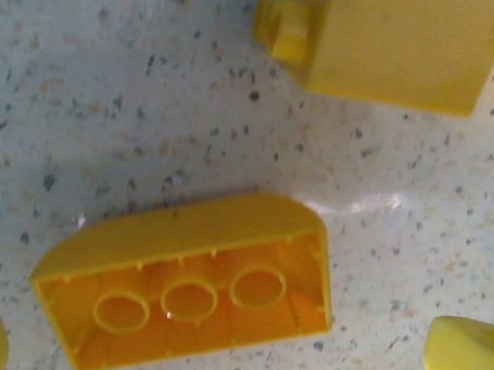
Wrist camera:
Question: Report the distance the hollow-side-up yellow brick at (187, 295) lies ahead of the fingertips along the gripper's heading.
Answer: 0.9 centimetres.

